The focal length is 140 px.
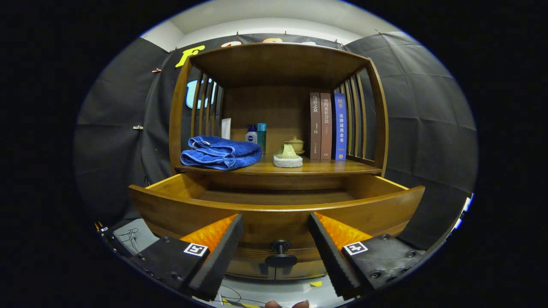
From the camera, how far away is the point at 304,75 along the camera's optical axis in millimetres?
449

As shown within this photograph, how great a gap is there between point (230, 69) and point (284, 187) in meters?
0.517

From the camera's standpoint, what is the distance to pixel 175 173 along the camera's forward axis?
28.6cm

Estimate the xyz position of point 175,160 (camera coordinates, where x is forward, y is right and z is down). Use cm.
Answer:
(28.9, -25.8, 0.1)

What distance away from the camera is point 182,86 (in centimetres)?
26.0

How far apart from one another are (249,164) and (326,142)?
27.7cm

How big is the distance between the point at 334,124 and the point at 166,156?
4.013 ft

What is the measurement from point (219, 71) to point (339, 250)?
0.595 meters

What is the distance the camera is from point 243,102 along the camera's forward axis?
23.30 inches

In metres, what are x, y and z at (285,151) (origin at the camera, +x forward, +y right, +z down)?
(0.353, 0.020, -0.025)

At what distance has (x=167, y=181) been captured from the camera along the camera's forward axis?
0.228 meters

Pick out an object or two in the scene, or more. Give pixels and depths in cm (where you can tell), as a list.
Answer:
- folded blue towel (220, 152): 31.4 cm
- small teapot (287, 155): 34.5 cm
- knob (280, 252)
- cabinet (278, 63): 36.2 cm
- drawer (274, 201)

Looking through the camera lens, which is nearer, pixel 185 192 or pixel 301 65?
pixel 185 192

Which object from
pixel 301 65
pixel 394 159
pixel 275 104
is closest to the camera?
pixel 301 65

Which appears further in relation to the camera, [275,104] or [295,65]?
[275,104]

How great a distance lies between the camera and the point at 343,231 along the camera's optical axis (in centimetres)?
9.3

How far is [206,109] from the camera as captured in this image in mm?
451

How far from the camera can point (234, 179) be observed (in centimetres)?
45.2
